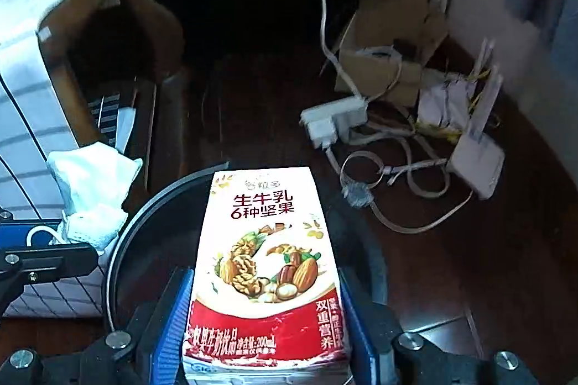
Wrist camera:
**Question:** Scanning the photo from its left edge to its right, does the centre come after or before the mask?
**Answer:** after

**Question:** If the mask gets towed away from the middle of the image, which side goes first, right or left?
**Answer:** left

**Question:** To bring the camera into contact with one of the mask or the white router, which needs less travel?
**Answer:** the mask

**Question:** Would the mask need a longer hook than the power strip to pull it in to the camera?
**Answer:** no

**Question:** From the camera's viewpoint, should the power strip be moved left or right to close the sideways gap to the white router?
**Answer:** right

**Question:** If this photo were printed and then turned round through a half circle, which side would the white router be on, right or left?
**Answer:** left

